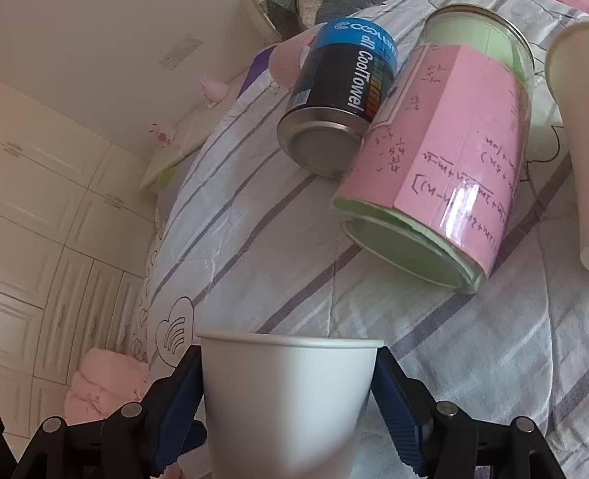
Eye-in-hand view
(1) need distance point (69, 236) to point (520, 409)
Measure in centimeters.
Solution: That's roughly 194.8 centimetres.
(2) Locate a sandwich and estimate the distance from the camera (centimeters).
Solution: There isn't a sandwich in this view.
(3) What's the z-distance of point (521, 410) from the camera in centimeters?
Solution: Depth: 7.1 centimetres.
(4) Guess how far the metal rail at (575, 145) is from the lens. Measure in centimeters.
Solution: I don't see the metal rail anywhere in the frame.
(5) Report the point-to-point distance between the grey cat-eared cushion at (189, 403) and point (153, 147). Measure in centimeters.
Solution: This image doesn't seem to have a grey cat-eared cushion in it.
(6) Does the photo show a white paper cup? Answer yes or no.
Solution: yes
